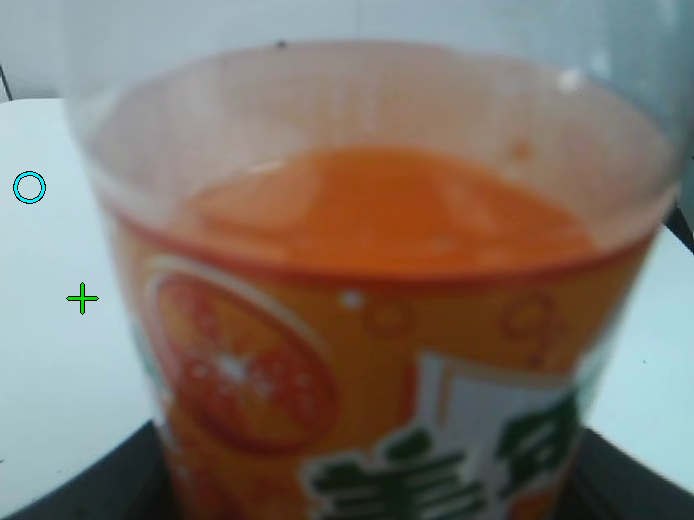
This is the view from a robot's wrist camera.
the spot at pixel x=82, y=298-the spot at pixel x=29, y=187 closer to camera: spot at pixel x=82, y=298
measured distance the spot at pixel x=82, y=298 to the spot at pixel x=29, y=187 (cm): 14.3
